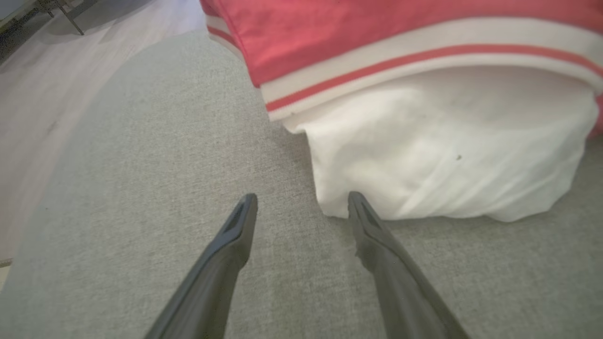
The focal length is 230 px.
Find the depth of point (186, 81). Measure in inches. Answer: In this image, the depth of point (186, 81) is roughly 8.8 inches.
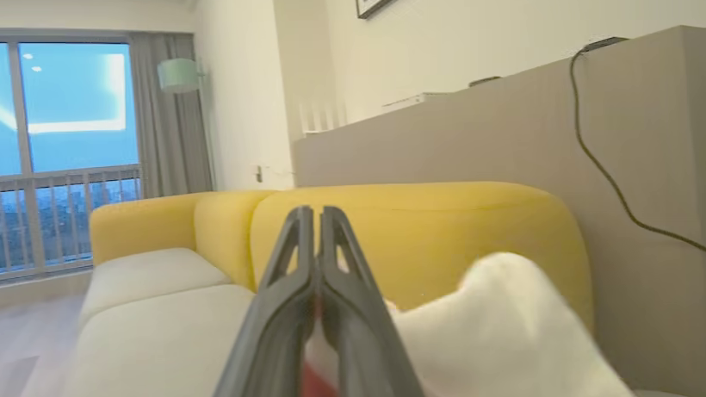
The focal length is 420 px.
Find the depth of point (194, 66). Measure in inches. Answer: In this image, the depth of point (194, 66) is roughly 107.5 inches.
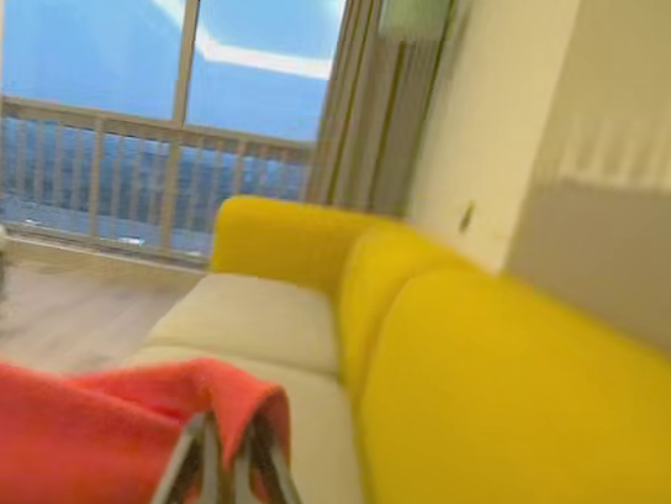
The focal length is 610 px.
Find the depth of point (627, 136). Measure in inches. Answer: In this image, the depth of point (627, 136) is roughly 59.9 inches.
